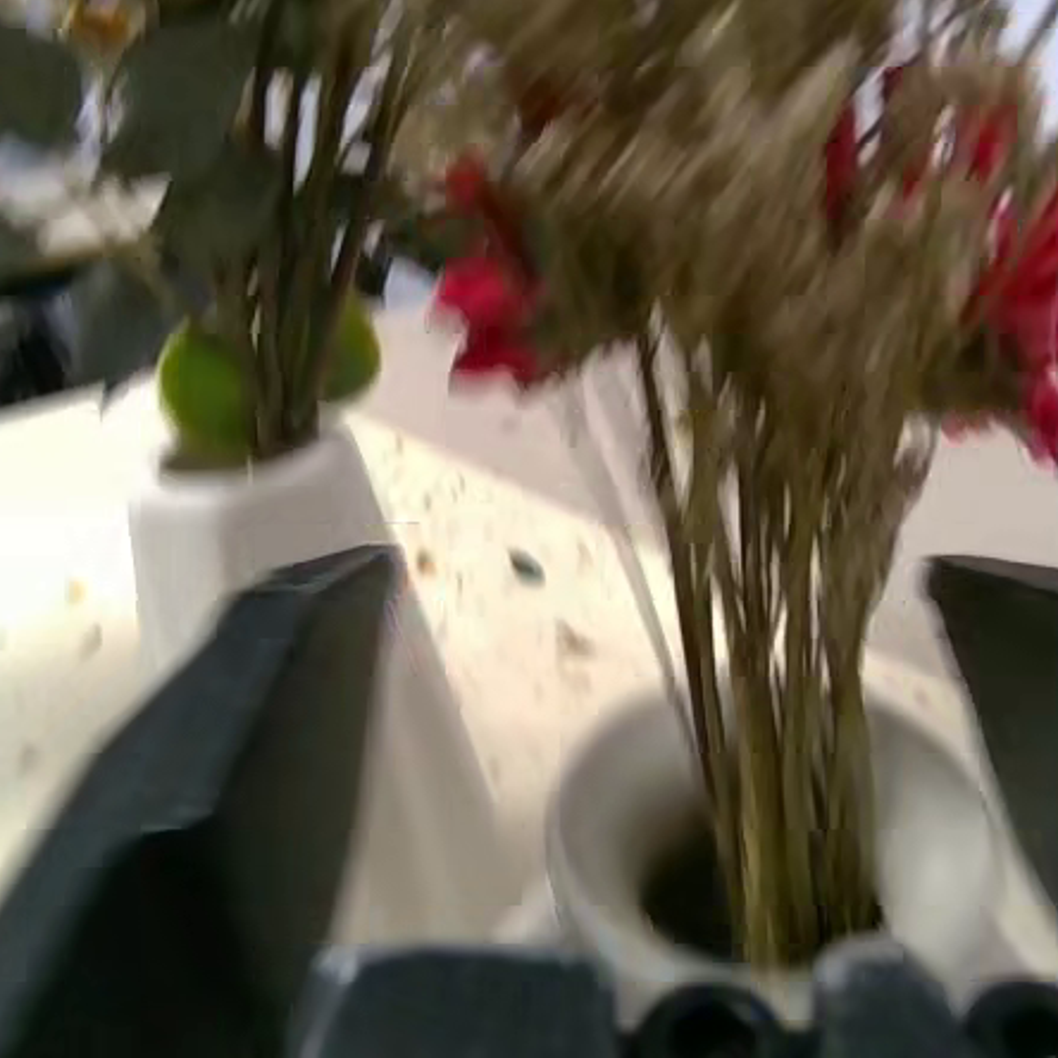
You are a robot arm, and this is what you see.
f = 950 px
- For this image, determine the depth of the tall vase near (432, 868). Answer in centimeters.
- Roughly 20.0 centimeters.
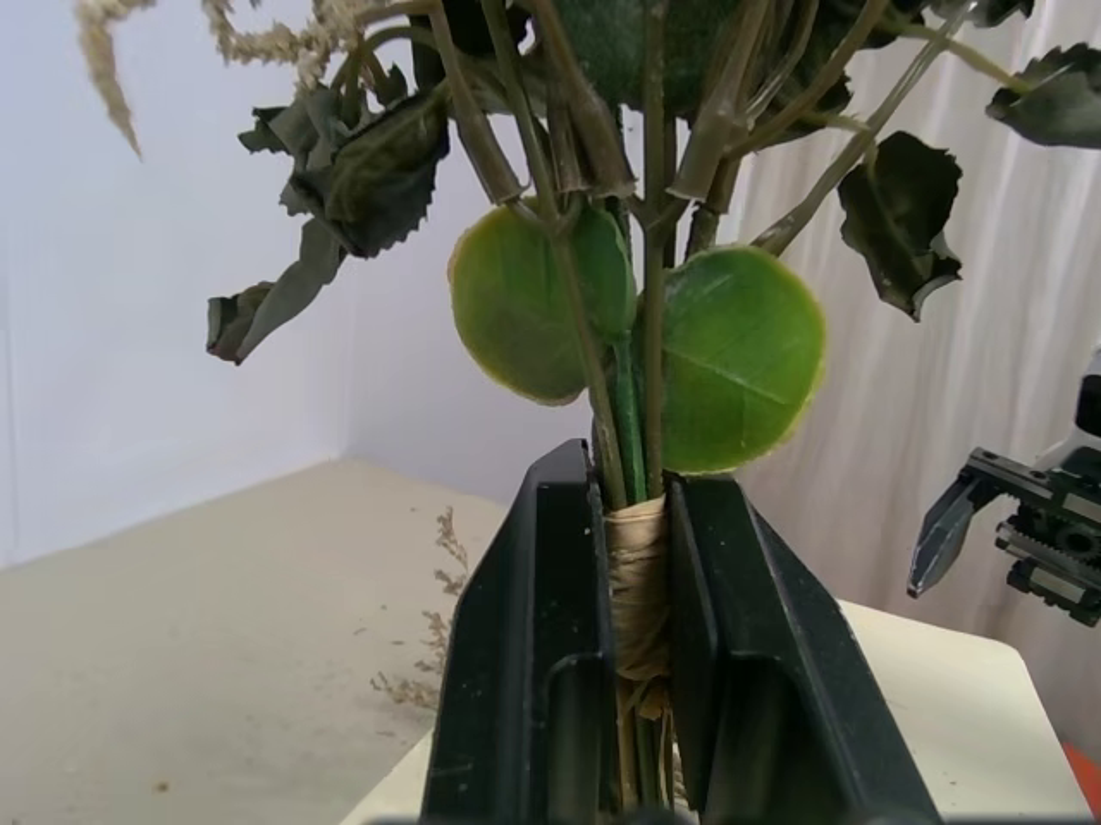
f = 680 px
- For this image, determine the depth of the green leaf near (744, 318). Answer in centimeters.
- Roughly 8.2 centimeters.
